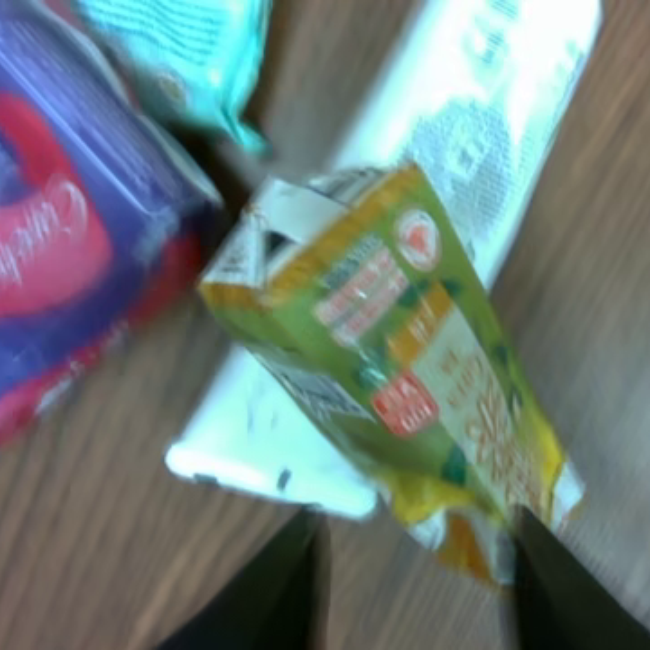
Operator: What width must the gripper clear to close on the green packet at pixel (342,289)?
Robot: Somewhere near 57 mm.
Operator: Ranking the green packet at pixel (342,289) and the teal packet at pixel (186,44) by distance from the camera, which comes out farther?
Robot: The teal packet is the farther one.
